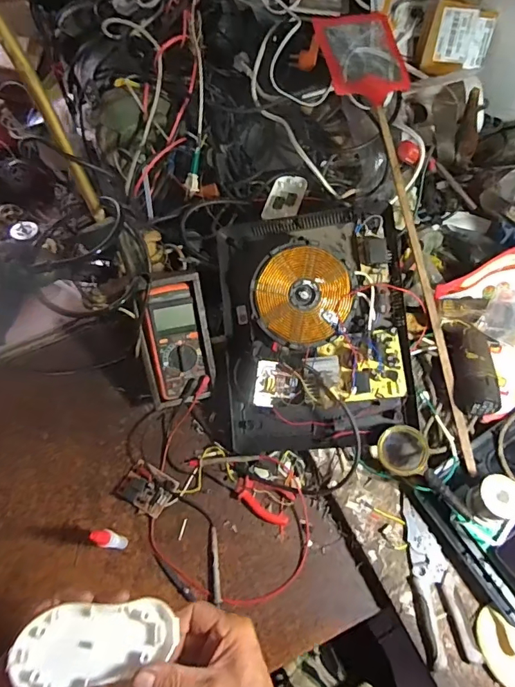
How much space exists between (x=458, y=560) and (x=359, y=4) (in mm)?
900

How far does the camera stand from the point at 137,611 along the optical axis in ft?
1.289

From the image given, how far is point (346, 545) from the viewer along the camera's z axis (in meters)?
0.662

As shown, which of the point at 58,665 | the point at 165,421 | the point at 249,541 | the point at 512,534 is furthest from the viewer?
the point at 165,421

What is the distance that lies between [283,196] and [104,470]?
543 millimetres

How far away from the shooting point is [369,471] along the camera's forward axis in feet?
2.223

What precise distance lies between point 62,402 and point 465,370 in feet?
2.066

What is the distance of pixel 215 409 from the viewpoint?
0.753 metres

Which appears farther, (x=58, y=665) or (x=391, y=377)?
(x=391, y=377)

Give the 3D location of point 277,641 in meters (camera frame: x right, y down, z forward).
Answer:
(0.027, 0.395, 0.623)

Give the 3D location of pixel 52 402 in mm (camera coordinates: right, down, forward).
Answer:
(-337, 96, 768)

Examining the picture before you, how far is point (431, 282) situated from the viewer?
2.267 ft

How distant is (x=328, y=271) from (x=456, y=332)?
0.218 metres

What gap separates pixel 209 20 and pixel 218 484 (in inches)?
36.93

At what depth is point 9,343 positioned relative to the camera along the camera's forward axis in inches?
33.31

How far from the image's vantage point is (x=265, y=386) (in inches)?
26.24

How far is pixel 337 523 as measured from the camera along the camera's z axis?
67.4 cm

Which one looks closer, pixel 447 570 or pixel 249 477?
pixel 447 570

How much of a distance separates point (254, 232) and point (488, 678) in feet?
2.225

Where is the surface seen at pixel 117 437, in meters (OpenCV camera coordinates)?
(-0.221, 0.148, 0.739)

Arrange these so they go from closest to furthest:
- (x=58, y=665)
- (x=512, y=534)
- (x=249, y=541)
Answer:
(x=58, y=665), (x=512, y=534), (x=249, y=541)

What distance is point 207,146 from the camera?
0.764m

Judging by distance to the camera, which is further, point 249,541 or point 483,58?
point 483,58
